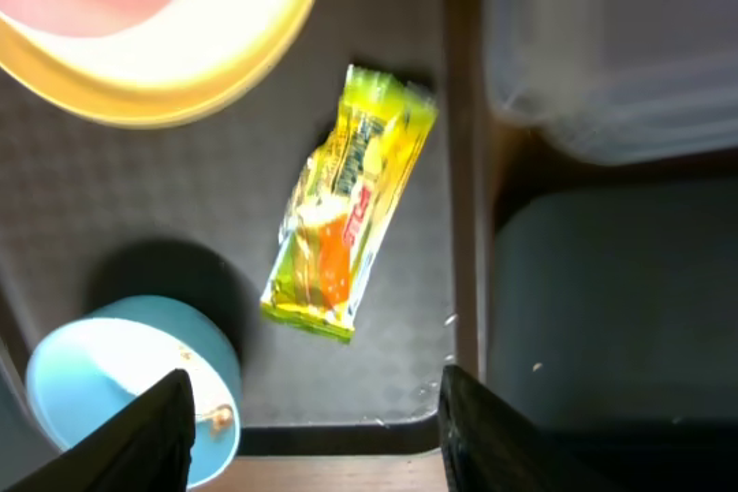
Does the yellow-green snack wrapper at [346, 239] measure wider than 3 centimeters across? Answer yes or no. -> yes
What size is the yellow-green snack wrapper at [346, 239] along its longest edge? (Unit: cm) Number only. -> 13.7
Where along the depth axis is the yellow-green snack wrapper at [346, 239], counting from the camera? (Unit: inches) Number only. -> 8.8
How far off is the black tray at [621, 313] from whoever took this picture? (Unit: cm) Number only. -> 22.7
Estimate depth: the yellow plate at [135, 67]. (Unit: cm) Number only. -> 20.9
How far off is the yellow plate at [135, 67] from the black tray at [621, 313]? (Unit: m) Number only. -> 0.271
